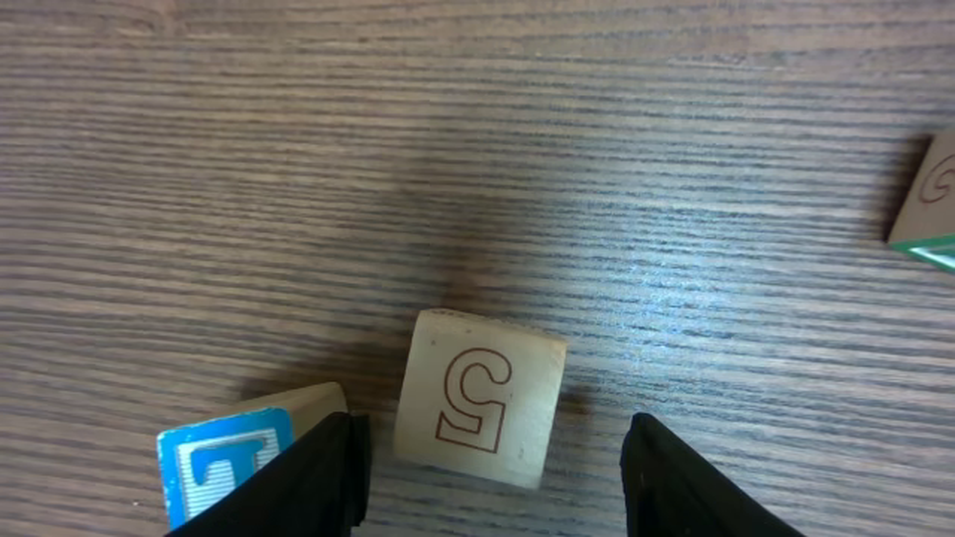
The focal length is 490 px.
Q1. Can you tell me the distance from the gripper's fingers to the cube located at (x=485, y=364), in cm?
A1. 1.7cm

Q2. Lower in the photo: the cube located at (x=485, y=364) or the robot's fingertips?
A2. the robot's fingertips

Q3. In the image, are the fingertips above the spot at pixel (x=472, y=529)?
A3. yes

